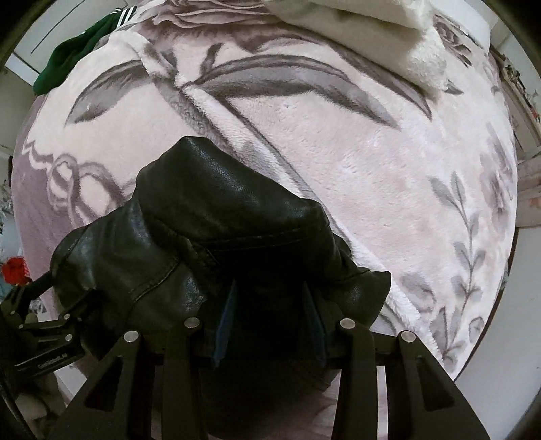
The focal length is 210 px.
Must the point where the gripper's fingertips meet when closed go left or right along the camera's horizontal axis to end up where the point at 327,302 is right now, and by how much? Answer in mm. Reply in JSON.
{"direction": "right", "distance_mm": 28}

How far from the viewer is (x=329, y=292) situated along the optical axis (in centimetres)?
11.9

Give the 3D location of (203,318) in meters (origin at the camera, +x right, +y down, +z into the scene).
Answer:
(-0.028, 0.038, 0.082)

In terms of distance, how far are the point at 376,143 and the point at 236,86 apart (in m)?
0.166

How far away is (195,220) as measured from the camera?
0.366 feet

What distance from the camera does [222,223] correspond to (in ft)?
0.343

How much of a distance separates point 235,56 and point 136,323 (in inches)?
11.69

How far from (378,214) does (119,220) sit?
0.243m

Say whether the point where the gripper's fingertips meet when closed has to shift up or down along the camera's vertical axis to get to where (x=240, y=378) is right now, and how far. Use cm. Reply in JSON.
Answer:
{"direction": "down", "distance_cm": 7.0}

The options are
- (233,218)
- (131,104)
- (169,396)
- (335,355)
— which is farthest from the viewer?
(131,104)

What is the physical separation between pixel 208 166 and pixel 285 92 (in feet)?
0.500

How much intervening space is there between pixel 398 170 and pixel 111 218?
29.7cm

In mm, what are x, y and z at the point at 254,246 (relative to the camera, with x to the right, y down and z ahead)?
(-7, 8, 103)

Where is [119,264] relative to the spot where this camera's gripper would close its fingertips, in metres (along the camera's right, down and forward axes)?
(-0.124, -0.008, 0.010)

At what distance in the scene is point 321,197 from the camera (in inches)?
7.21

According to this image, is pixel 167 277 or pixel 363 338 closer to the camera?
pixel 363 338

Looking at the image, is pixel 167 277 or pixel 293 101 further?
pixel 293 101

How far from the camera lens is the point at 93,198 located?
0.175 m

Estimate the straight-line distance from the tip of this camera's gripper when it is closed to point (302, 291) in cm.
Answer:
2.3

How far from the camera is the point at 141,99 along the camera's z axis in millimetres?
183

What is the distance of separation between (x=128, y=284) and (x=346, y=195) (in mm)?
206

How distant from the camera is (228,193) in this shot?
103 millimetres

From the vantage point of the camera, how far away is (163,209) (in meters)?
0.122

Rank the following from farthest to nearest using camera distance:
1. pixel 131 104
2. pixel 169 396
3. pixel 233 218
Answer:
pixel 131 104 → pixel 233 218 → pixel 169 396

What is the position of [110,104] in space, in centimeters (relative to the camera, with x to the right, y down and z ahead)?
(-21.4, -17.1, 18.2)

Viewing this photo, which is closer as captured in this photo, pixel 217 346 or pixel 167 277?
pixel 217 346

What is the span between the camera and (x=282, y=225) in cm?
9.8
